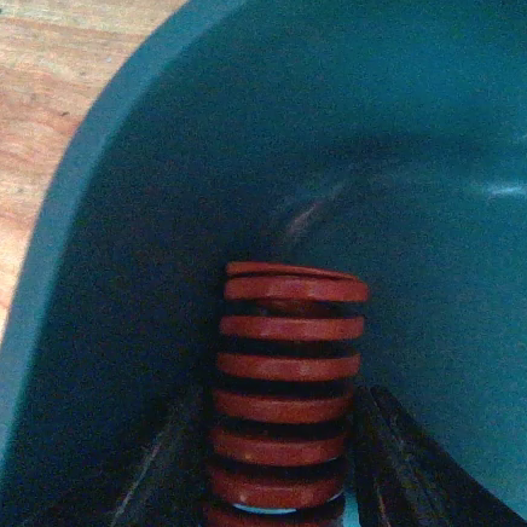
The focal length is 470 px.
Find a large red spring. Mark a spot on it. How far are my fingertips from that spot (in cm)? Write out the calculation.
Where the fingertips would meet: at (277, 408), depth ≈ 9.5 cm
Large red spring: at (288, 363), depth ≈ 8.6 cm
Forward = object depth - fingertip depth = 8.6 - 9.5 = -0.9 cm
Right of the fingertips ≈ 0.2 cm
Down from the fingertips ≈ -1.2 cm
Straight-line distance = √(forward² + right² + down²) = √((-0.9)² + 0.2² + (-1.2)²) = 1.5 cm
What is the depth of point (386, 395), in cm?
8.4
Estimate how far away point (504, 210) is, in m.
0.104
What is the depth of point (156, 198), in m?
0.074
